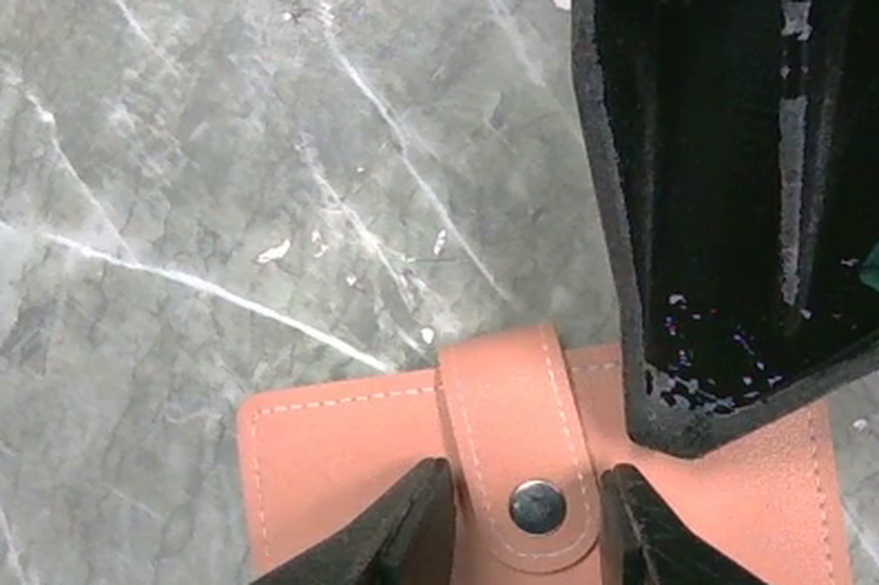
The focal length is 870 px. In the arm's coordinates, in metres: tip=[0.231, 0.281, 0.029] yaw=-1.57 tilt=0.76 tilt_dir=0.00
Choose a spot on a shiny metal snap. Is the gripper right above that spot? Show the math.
Shiny metal snap: pixel (539, 504)
Where the gripper would land: (541, 467)
Error right in the picture ≈ 0.000 m
Error up in the picture ≈ -0.006 m
Picture right, in the arm's axes = (cos(yaw), sin(yaw)) = (cos(-1.57), sin(-1.57)) = (0.001, -1.000)
Picture up, in the arm's axes = (-sin(yaw), cos(yaw)) = (1.000, 0.001)
Move = error right × picture right + error up × picture up = 0.000 × (0.001, -1.000) + (-0.006) × (1.000, 0.001) = (-0.006, 0.000) m
New position = tip + move = (0.231, 0.281) + (-0.006, 0.000) = (0.225, 0.281) m
Length of the move = √((-0.006)² + 0.000²) = 0.006 m
Lined up (within 0.02 m)? 0.006 < 0.02, so yes
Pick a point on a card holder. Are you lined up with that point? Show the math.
Card holder: pixel (742, 535)
Where the gripper would land: (541, 467)
Error right in the picture ≈ 0.035 m
Error up in the picture ≈ -0.012 m
Picture right, in the arm's axes = (cos(yaw), sin(yaw)) = (cos(-1.57), sin(-1.57)) = (0.001, -1.000)
Picture up, in the arm's axes = (-sin(yaw), cos(yaw)) = (1.000, 0.001)
Move = error right × picture right + error up × picture up = 0.035 × (0.001, -1.000) + (-0.012) × (1.000, 0.001) = (-0.012, -0.035) m
New position = tip + move = (0.231, 0.281) + (-0.012, -0.035) = (0.219, 0.246) m
Length of the move = √((-0.012)² + (-0.035)²) = 0.037 m
Lined up (within 0.02 m)? 0.037 ≥ 0.02, so no
